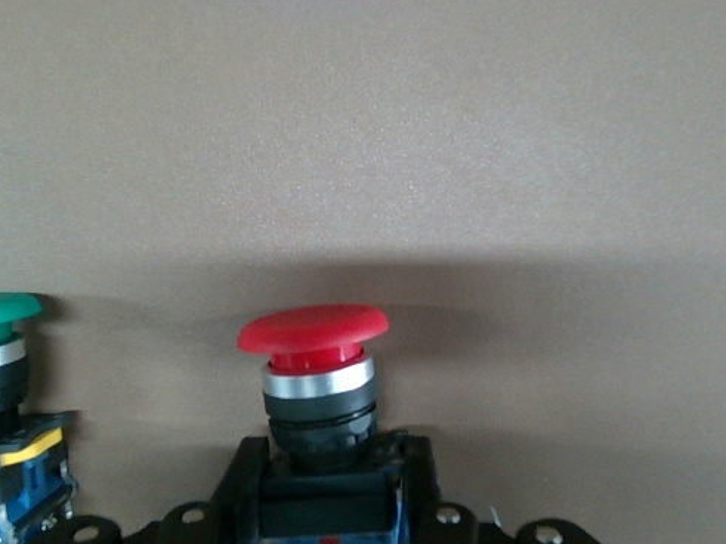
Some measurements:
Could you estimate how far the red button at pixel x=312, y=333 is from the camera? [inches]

Roughly 5.6in from the viewpoint.

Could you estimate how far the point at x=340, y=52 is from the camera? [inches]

Roughly 6.4in from the viewpoint.

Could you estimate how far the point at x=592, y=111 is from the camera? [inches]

Roughly 6.2in from the viewpoint.

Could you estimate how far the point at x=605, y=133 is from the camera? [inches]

Roughly 6.2in from the viewpoint.

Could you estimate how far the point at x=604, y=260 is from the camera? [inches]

Roughly 6.3in from the viewpoint.

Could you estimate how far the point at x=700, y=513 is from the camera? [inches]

Roughly 6.3in from the viewpoint.

